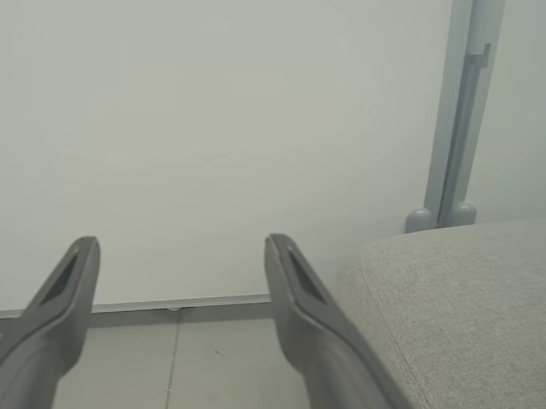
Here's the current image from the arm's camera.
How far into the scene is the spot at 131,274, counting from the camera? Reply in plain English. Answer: Seen from the camera, the spot at 131,274 lies at a depth of 75.8 cm.
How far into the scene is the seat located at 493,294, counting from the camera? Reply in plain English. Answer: Seen from the camera, the seat located at 493,294 lies at a depth of 37.8 cm.
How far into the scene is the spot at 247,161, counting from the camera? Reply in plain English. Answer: Seen from the camera, the spot at 247,161 lies at a depth of 69.5 cm.
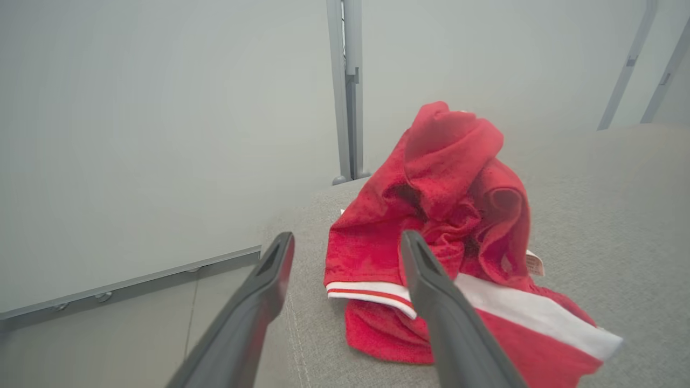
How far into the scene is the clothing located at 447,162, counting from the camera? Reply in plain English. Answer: Seen from the camera, the clothing located at 447,162 lies at a depth of 15.2 cm.
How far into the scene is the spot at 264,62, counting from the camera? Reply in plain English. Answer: Seen from the camera, the spot at 264,62 lies at a depth of 54.7 cm.
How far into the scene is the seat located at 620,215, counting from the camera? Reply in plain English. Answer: Seen from the camera, the seat located at 620,215 lies at a depth of 29.5 cm.
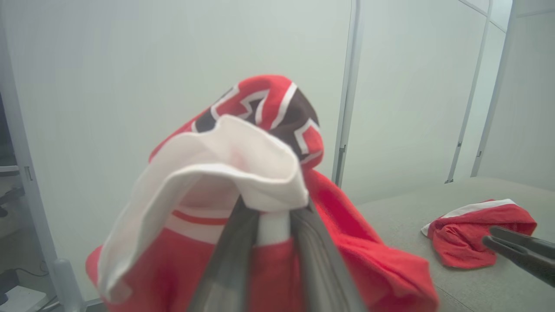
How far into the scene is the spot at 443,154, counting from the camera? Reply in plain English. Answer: Seen from the camera, the spot at 443,154 lies at a depth of 134.2 cm.
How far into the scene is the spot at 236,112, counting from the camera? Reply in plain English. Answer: Seen from the camera, the spot at 236,112 lies at a depth of 8.2 cm.
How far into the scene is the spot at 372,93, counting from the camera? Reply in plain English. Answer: Seen from the camera, the spot at 372,93 lies at a depth of 92.3 cm.
